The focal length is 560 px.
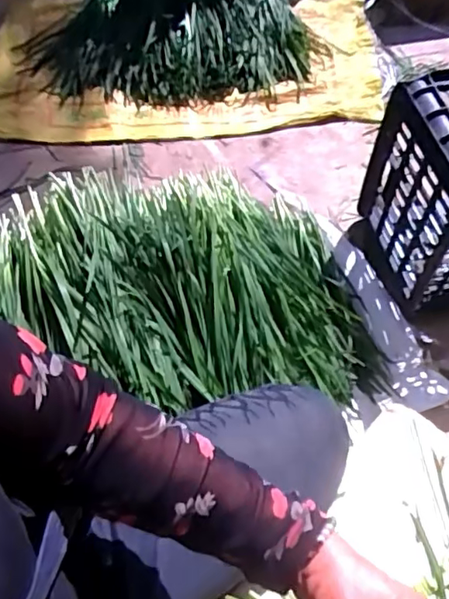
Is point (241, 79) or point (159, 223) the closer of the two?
point (159, 223)

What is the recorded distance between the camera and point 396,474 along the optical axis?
24.36 inches

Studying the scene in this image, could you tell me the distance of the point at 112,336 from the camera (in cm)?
80.1

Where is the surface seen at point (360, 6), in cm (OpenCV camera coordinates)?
(35.2, -75.5, 147.5)

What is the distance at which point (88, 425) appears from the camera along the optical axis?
1.175 ft

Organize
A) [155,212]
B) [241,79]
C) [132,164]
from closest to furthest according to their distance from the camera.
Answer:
[155,212]
[132,164]
[241,79]

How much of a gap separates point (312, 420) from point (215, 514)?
9.12 inches

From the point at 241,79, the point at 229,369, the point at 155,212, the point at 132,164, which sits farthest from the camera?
the point at 241,79

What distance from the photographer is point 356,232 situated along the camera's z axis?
108.6 cm

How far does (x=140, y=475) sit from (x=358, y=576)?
16.0cm

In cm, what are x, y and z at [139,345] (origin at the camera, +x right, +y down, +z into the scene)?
(-12.0, 6.6, 80.2)

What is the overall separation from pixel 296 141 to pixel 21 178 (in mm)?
580

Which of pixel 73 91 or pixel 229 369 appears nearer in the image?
pixel 229 369

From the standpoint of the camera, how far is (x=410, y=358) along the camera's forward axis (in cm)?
94.0

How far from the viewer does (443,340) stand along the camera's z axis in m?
0.981

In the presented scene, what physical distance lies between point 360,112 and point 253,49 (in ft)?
0.928

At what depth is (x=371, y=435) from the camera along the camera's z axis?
663mm

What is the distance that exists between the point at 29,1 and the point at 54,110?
361mm

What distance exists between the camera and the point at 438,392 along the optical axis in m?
0.899

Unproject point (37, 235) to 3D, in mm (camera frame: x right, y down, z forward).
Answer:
(-285, -97, 878)

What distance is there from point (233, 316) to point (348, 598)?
52.0 cm

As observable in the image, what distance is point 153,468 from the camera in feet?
1.203

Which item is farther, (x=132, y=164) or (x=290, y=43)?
(x=290, y=43)
